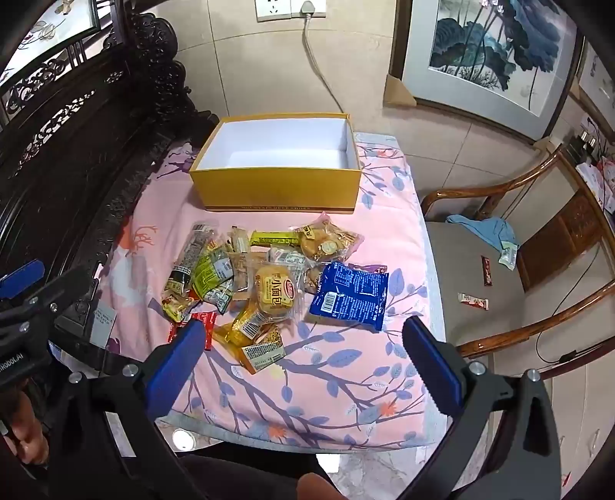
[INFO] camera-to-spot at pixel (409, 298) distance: 38.8 cm
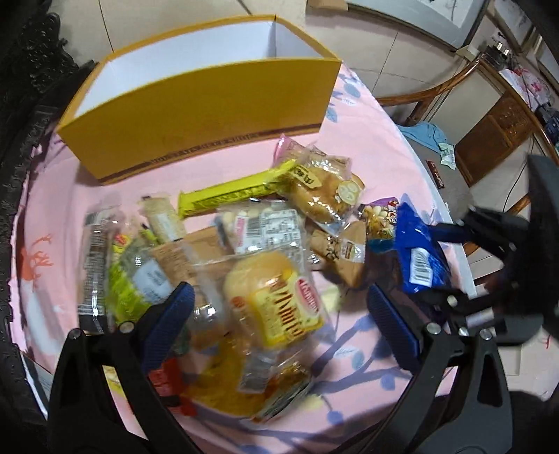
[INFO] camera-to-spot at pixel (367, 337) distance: 18.9 cm
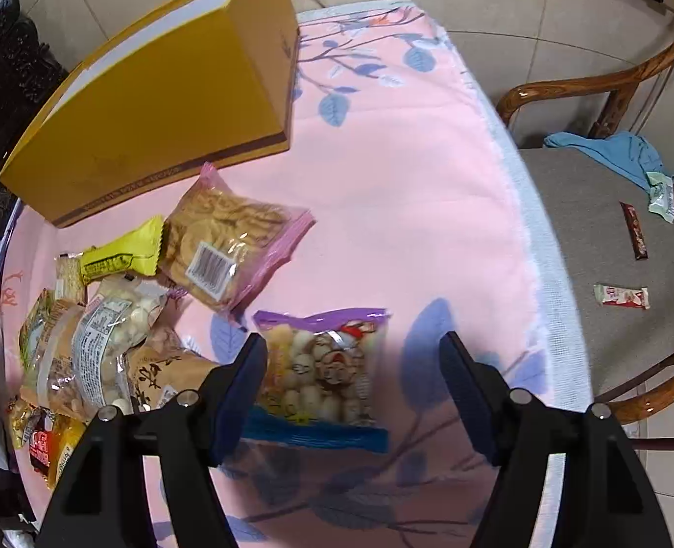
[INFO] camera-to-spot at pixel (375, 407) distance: 13.6 cm
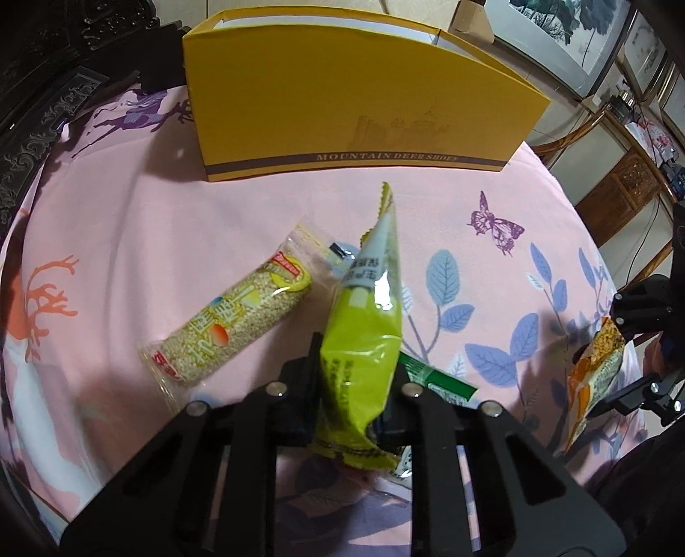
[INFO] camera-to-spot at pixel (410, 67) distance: 13.5 cm
